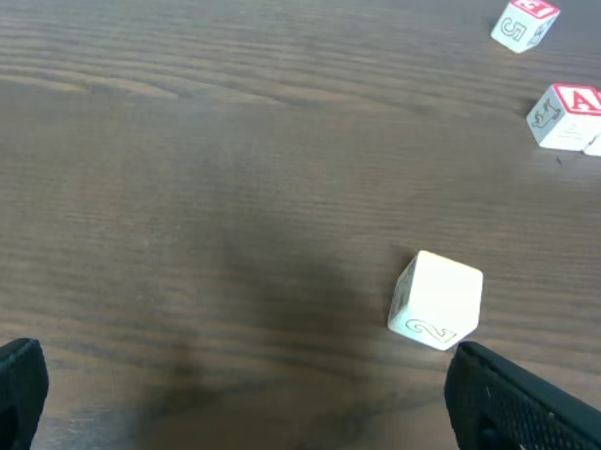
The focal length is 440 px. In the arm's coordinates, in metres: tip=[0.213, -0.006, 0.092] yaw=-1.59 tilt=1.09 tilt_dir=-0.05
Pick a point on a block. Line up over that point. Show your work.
Block: at (438, 286)
Going straight down, the gripper lands at: (221, 439)
Error right in the image ≈ 0.090 m
Error up in the image ≈ 0.057 m
Image right, in the arm's axes = (cos(yaw), sin(yaw)) = (cos(-1.59), sin(-1.59)) = (-0.019, -1.000)
Image up, in the arm's axes = (-sin(yaw), cos(yaw)) = (1.000, -0.019)
Move = error right × image right + error up × image up = 0.090 × (-0.019, -1.000) + 0.057 × (1.000, -0.019) = (0.055, -0.091) m
Target = tip + move = (0.213, -0.006) + (0.055, -0.091) = (0.268, -0.097) m
Length of the move = √(0.055² + (-0.091)²) = 0.106 m
Lined up before moving (within 0.02 m)? 0.106 ≥ 0.02, so no
